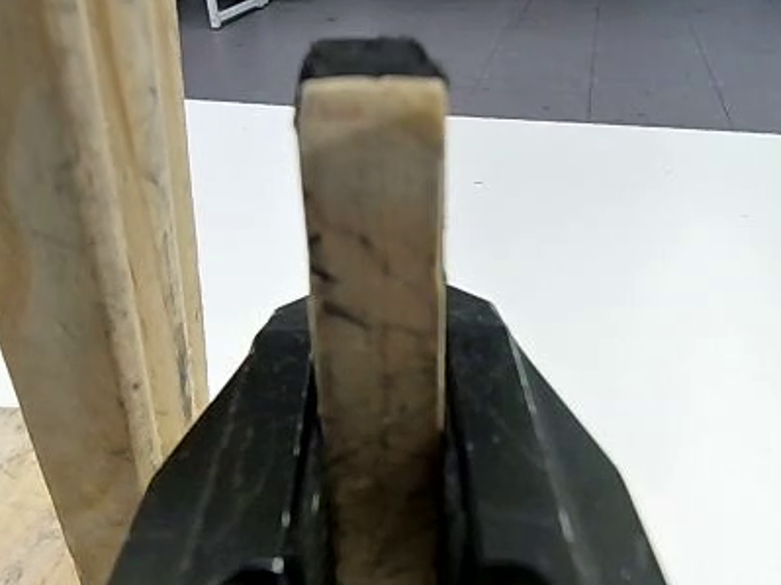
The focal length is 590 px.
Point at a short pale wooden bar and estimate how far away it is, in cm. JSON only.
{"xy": [370, 190], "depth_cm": 5.4}
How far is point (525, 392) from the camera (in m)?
0.065
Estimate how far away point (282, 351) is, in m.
0.072
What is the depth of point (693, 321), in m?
0.255
